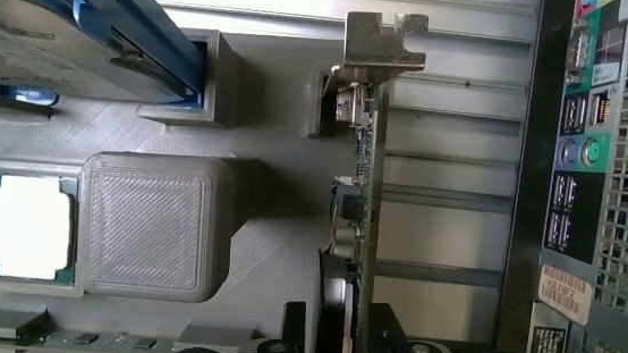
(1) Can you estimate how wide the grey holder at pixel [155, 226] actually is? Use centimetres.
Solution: 2.9 centimetres
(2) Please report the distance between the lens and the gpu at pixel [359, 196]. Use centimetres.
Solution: 15.5 centimetres
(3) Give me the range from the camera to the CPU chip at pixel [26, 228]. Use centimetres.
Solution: 21.3 centimetres
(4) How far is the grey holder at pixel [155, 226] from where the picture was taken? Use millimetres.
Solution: 84 millimetres
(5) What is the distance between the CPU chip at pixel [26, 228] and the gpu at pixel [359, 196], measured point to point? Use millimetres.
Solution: 164 millimetres
